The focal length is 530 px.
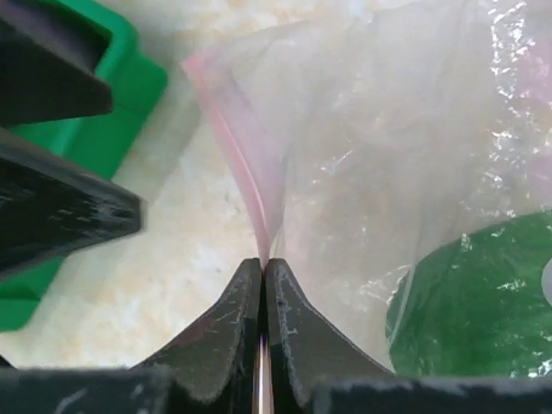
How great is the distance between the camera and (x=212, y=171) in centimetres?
33.8

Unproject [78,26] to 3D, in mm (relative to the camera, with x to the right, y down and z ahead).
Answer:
(-140, -128, 367)

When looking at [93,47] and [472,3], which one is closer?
[472,3]

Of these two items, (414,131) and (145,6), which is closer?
(414,131)

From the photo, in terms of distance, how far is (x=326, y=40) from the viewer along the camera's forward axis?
31.7cm

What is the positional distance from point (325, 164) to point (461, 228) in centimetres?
8.2

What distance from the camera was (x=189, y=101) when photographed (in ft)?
1.17

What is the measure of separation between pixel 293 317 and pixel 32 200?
8.4 centimetres

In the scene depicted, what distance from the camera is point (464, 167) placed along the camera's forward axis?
26.4cm

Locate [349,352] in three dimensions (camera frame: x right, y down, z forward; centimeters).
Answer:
(1.2, 2.3, 8.4)

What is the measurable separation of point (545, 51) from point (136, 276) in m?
0.27

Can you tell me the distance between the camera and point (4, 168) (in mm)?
134

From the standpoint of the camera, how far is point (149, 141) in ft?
1.21

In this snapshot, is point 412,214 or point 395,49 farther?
point 395,49

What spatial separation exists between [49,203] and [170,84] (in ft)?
0.79

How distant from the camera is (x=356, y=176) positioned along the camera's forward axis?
11.30 inches

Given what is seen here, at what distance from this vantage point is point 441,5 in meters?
0.29
